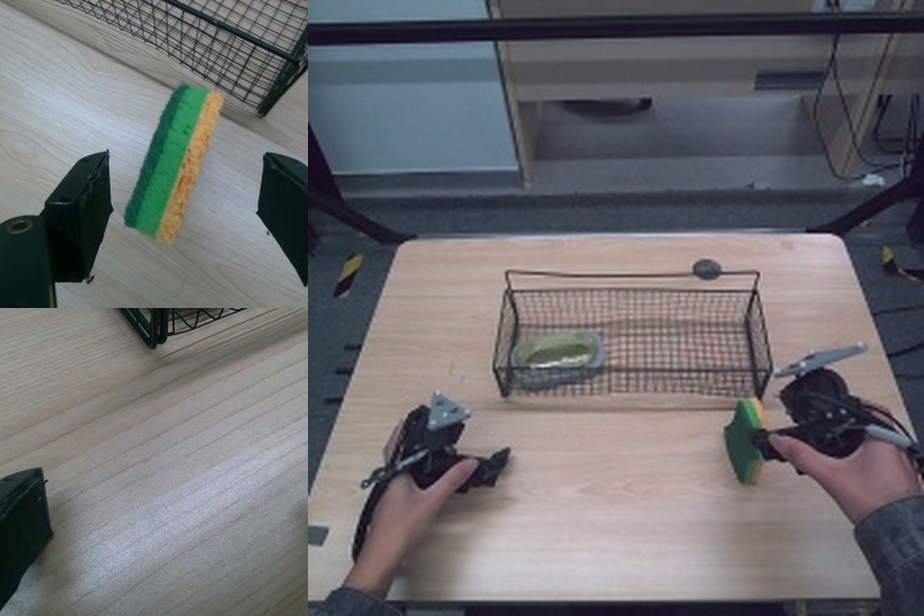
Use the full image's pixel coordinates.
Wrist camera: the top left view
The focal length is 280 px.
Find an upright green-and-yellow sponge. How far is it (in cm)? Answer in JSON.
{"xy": [176, 164], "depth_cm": 12.5}
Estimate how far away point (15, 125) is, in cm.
24.2
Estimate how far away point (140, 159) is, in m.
0.230
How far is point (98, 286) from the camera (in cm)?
20.7
